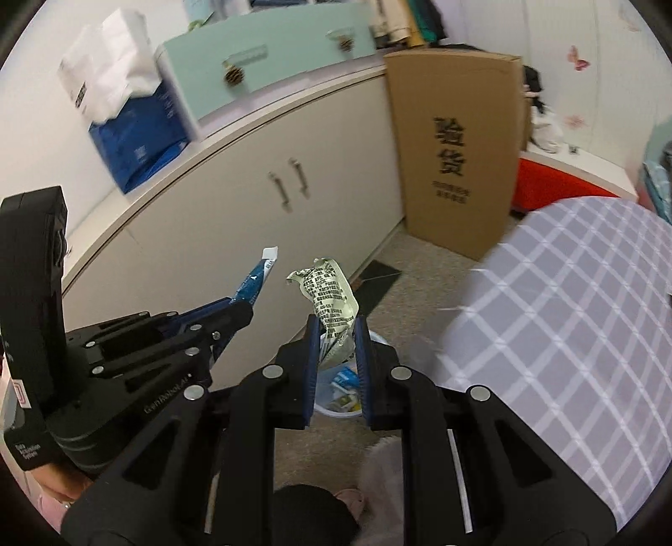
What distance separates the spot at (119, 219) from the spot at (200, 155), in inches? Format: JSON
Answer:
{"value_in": 8.3}
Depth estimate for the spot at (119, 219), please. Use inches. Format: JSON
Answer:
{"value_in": 14.2}
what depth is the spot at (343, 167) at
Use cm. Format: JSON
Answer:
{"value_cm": 77.8}
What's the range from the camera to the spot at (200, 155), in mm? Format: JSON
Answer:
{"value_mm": 449}
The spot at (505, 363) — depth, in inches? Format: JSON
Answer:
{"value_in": 5.3}
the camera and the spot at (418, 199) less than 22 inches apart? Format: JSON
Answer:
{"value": false}
